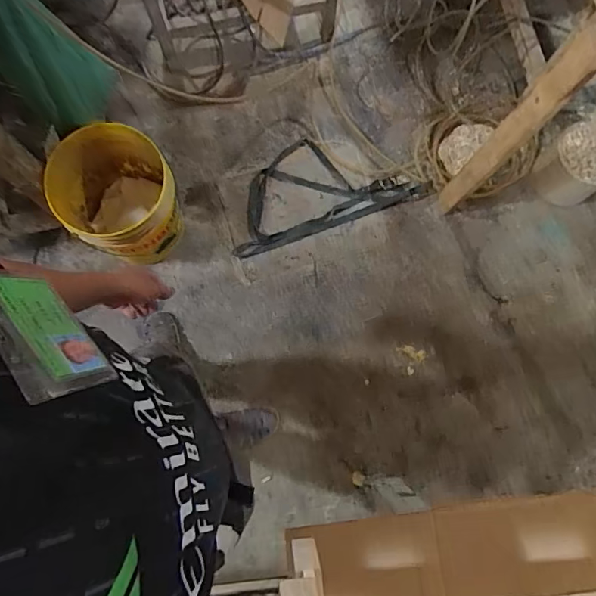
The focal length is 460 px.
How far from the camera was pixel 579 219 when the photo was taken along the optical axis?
5.376 feet

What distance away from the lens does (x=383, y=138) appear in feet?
5.485

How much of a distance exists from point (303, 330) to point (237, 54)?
1.089 m

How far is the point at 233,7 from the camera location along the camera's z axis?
1495 mm

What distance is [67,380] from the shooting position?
0.964ft

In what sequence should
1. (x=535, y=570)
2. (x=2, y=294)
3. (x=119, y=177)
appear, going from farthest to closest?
(x=119, y=177)
(x=535, y=570)
(x=2, y=294)

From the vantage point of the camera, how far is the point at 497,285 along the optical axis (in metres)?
1.605

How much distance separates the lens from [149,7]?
153.0 centimetres

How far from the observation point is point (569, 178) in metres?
1.523

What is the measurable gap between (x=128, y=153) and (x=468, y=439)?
1.352m

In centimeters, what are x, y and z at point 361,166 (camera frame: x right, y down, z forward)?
(22.7, -46.9, 165.1)

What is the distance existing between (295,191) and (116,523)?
1.449 meters

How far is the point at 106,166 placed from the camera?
55.02 inches

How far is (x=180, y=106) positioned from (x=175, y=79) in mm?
91

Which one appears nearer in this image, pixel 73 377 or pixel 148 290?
pixel 73 377

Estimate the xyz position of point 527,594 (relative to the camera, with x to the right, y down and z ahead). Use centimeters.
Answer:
(35.9, 46.3, 72.7)

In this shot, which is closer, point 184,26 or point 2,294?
point 2,294

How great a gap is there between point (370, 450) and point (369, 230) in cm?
73.1

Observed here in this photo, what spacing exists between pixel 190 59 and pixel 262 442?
1.360 metres

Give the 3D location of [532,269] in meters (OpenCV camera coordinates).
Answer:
(0.810, -0.098, 1.603)

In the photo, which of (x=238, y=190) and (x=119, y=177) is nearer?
(x=119, y=177)

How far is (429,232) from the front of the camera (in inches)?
63.74

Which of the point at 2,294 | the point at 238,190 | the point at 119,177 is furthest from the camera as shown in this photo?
the point at 238,190
